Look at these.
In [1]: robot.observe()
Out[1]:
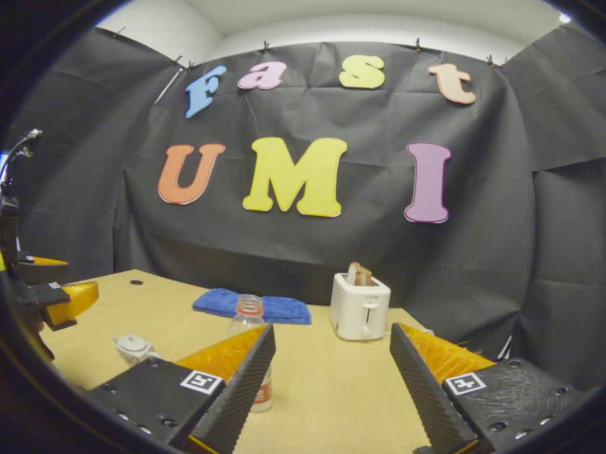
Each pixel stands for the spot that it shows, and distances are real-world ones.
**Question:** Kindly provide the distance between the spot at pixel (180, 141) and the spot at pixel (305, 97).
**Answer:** 66.9cm

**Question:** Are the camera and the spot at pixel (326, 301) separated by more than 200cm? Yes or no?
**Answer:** No

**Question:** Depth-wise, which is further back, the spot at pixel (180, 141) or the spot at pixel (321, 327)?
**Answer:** The spot at pixel (180, 141)

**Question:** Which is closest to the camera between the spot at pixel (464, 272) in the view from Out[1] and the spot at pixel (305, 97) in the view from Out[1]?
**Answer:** The spot at pixel (464, 272) in the view from Out[1]

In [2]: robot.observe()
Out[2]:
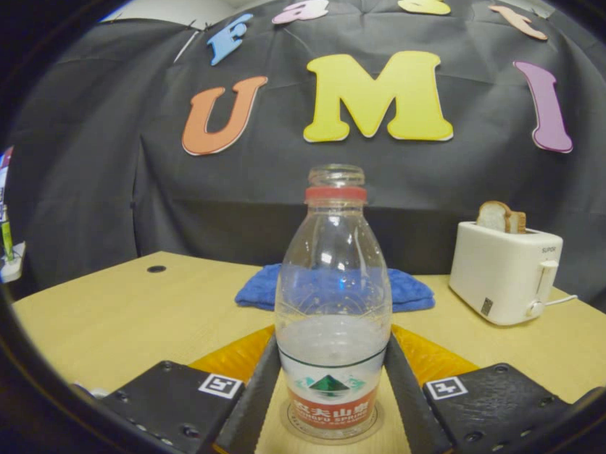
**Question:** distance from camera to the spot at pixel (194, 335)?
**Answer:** 28.4cm

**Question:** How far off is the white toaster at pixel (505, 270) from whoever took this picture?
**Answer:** 23.6cm

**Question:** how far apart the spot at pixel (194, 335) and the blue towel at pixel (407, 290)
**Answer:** 37.4cm

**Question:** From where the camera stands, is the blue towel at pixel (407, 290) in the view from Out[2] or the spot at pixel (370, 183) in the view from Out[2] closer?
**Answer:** The blue towel at pixel (407, 290) in the view from Out[2]

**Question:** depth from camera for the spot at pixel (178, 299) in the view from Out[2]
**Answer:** 39.4cm

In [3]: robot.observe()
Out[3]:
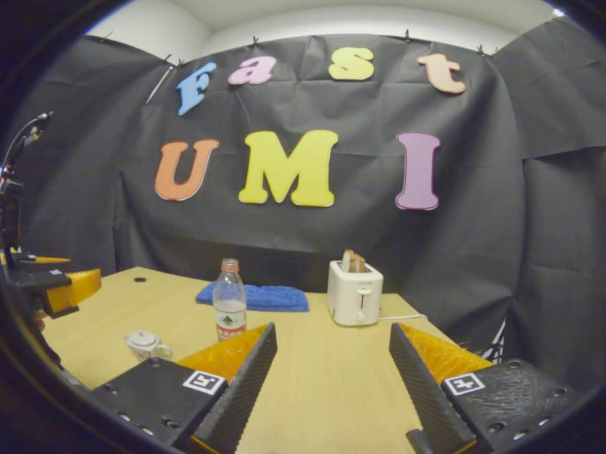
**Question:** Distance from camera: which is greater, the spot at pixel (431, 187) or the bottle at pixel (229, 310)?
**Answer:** The spot at pixel (431, 187)

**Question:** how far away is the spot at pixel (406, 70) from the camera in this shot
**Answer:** 71.8cm

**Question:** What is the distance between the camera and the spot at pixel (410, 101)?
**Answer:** 70.9cm

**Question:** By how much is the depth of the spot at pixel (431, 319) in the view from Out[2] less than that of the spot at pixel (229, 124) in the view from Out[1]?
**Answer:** 62.3cm

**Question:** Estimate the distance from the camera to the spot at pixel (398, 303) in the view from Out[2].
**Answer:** 35.5cm

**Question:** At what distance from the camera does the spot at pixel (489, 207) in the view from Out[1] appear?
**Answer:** 57.5cm

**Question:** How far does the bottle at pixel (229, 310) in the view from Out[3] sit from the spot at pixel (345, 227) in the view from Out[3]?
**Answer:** 51.3cm

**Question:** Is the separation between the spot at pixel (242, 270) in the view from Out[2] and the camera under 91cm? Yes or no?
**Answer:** Yes

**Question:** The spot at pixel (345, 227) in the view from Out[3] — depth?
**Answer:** 77.7cm

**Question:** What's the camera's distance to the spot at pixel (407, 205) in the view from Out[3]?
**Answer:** 69.1cm

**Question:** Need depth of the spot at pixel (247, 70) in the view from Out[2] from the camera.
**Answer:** 65.2cm

